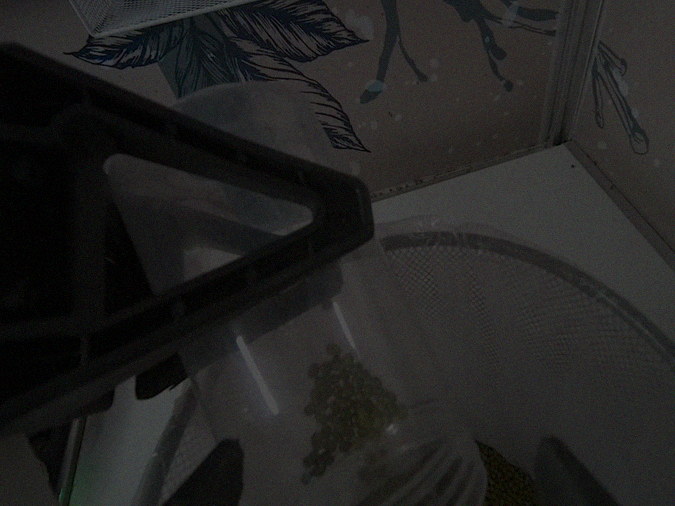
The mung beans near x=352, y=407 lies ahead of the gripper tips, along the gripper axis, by 0.008 meters.
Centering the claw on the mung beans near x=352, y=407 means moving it 0.009 meters to the left and 0.006 meters up.
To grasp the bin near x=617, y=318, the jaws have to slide right.
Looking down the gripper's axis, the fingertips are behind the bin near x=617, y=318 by 0.091 meters.
